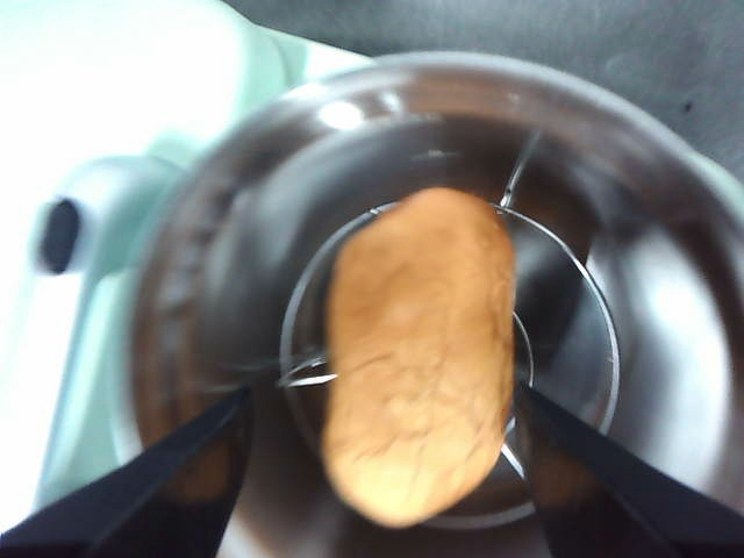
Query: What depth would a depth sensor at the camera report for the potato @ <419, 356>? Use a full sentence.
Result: The distance between the lens and the potato @ <419, 356> is 13.3 centimetres.
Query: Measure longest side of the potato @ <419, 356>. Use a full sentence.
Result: The actual length of the potato @ <419, 356> is close to 8.8 centimetres.
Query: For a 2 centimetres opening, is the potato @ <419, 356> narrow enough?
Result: No.
